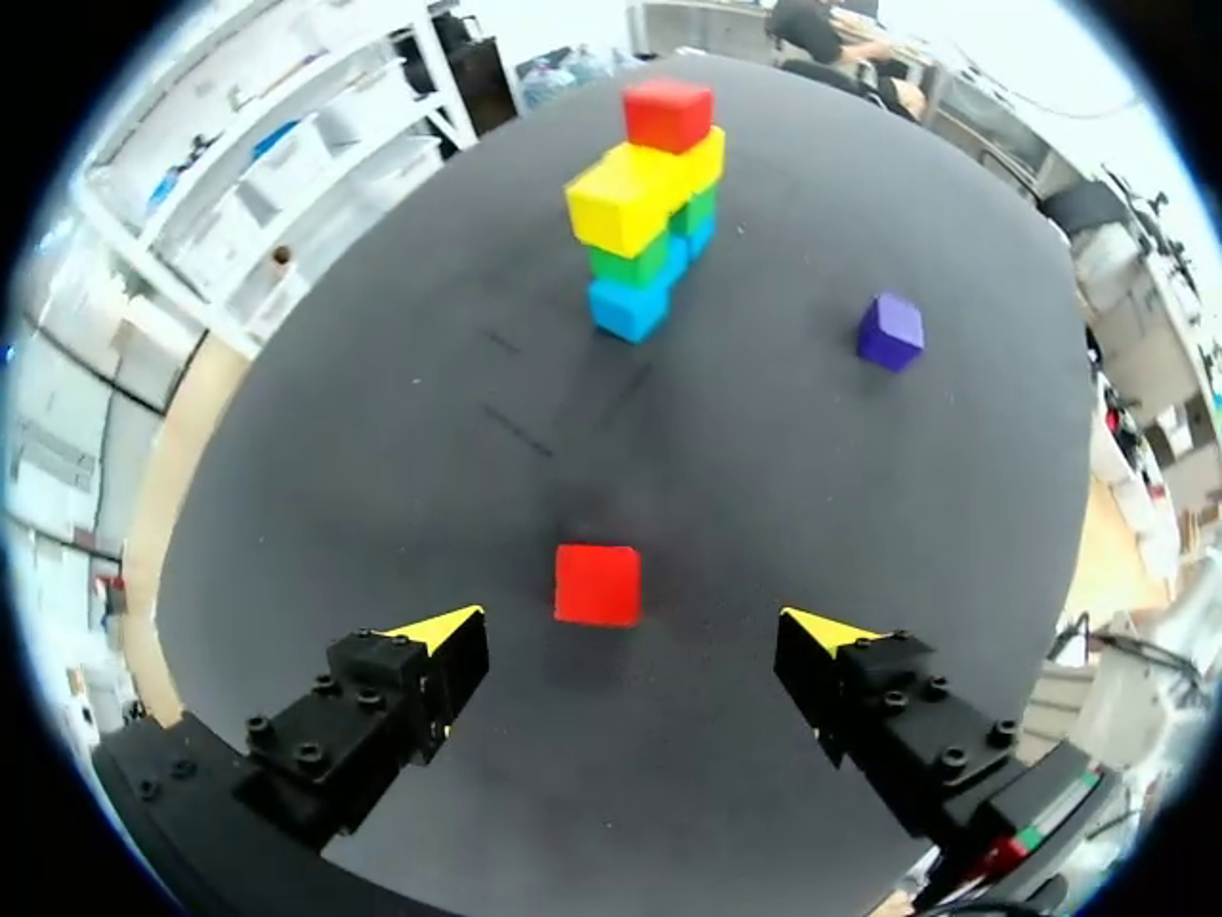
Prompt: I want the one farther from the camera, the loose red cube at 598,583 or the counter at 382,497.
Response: The counter

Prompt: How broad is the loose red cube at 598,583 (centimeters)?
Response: Roughly 3.2 cm

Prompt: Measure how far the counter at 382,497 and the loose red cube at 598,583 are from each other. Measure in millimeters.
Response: Roughly 142 mm

